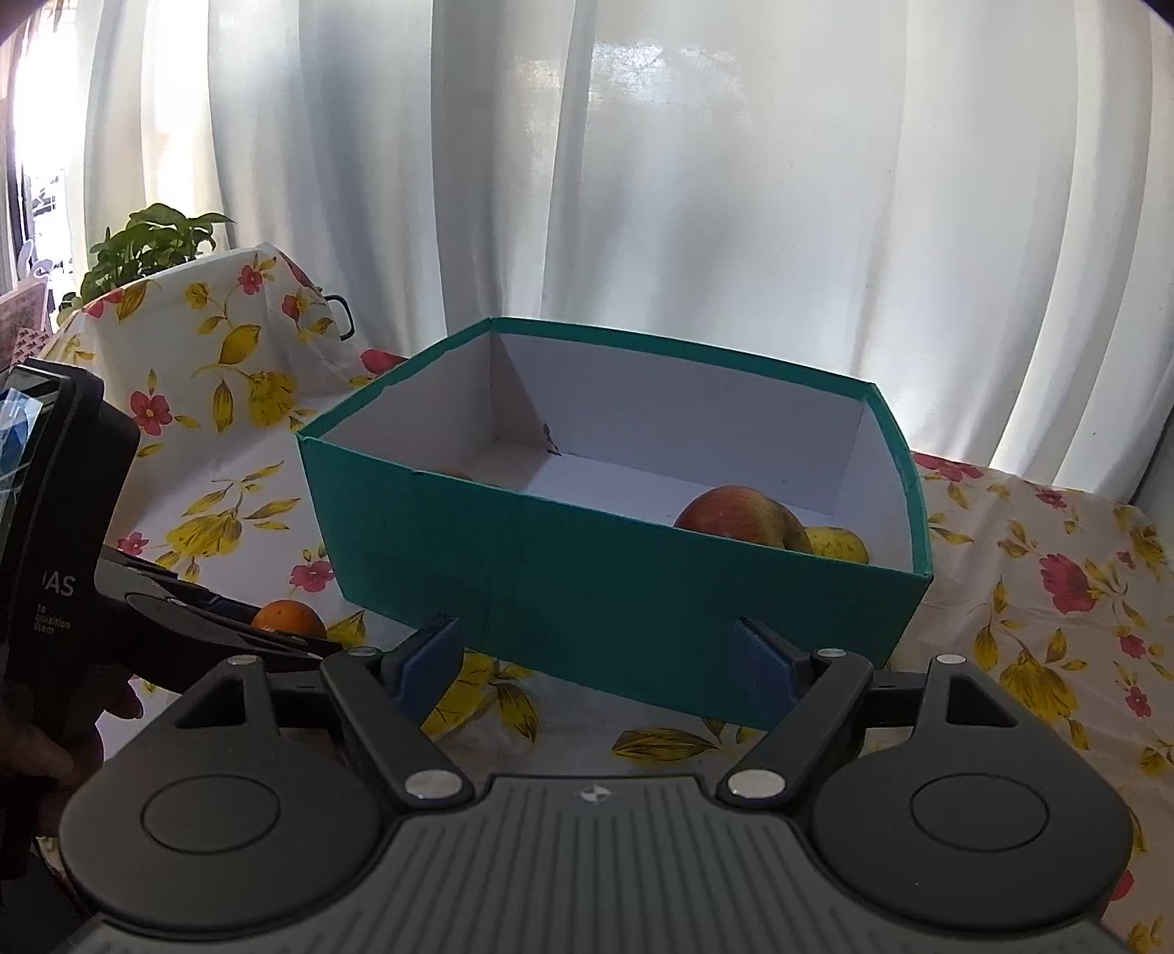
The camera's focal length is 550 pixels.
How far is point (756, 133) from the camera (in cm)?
37.6
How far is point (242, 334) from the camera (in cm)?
42.8
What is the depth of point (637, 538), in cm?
19.5
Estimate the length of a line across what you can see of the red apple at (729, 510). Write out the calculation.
True span ≈ 5.0 cm
Endpoints: (690, 503), (802, 525)
Span in pixels = √((802 − 690)² + (525 − 503)²) = 114 px
